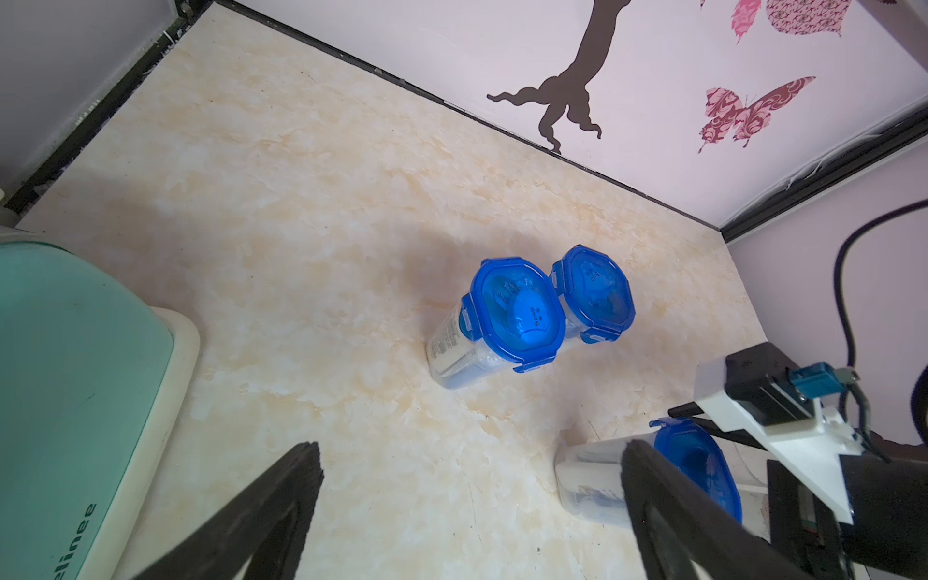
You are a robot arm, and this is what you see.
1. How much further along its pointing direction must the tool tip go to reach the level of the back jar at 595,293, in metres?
0.193 m
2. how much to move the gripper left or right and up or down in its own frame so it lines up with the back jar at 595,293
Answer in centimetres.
Right 11.5 cm, then down 5.6 cm
